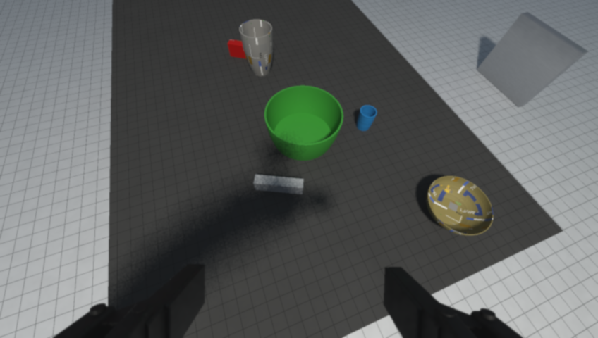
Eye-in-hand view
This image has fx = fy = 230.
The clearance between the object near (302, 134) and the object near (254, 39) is 12cm.
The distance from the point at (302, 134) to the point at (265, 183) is 15cm.
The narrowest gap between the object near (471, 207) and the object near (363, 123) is 16cm.
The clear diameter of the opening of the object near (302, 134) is 14cm.
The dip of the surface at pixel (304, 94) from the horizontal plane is 85 deg.
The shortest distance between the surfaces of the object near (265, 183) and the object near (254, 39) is 28cm.
